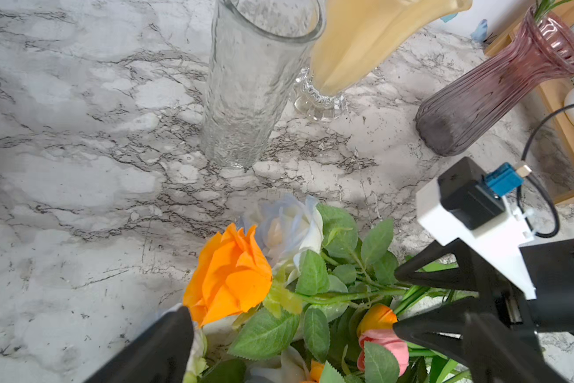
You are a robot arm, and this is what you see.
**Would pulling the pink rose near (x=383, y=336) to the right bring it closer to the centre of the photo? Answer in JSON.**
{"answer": "no"}

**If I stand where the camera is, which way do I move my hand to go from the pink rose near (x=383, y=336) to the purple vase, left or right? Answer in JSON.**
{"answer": "right"}

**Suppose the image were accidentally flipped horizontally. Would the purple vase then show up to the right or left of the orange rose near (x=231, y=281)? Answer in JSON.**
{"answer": "left"}

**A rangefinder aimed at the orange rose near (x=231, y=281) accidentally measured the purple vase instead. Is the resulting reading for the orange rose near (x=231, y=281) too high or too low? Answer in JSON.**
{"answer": "too high"}

